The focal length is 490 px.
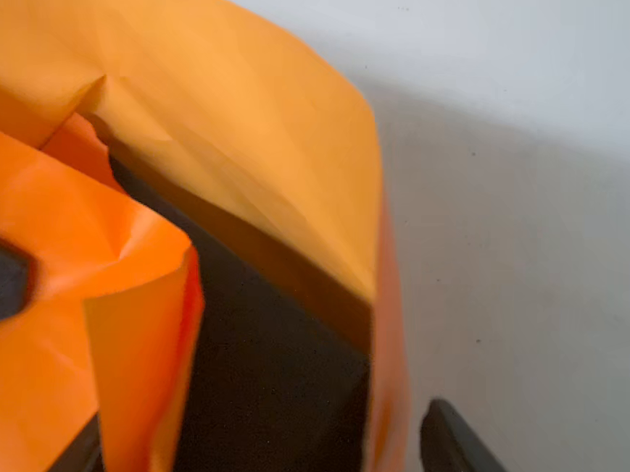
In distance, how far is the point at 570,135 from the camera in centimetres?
28.0

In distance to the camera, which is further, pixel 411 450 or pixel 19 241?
pixel 19 241

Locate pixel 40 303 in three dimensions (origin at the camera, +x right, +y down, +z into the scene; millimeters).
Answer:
(-70, 16, 122)

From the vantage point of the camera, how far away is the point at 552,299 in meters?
0.246

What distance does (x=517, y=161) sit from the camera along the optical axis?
27.9 centimetres

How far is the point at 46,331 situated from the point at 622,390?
22.3 cm

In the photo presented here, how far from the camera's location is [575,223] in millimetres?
259

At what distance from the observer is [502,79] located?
1.002 feet

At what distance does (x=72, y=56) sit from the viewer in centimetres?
12.2

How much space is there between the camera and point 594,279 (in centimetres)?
24.7

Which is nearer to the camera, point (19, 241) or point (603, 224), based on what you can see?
point (19, 241)

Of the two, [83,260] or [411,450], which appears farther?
[83,260]

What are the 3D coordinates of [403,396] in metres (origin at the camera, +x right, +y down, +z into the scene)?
(0.018, 0.030, 0.110)

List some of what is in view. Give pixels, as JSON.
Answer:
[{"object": "gift box", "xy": [272, 405]}]

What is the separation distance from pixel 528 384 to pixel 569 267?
5.8 cm

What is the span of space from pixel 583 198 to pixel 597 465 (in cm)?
11.5

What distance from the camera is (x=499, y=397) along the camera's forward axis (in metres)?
0.233
